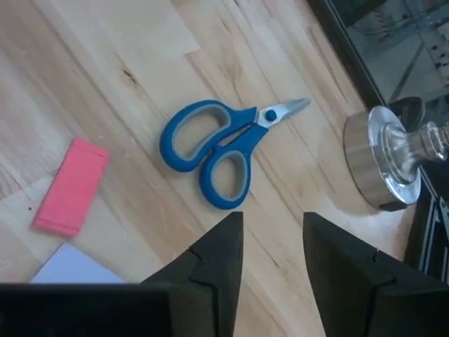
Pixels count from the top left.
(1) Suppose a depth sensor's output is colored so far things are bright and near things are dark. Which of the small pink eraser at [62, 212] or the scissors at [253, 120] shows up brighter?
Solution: the scissors
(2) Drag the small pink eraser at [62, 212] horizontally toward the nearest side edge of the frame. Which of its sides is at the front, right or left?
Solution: left
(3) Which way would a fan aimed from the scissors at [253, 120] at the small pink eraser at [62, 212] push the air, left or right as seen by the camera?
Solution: left
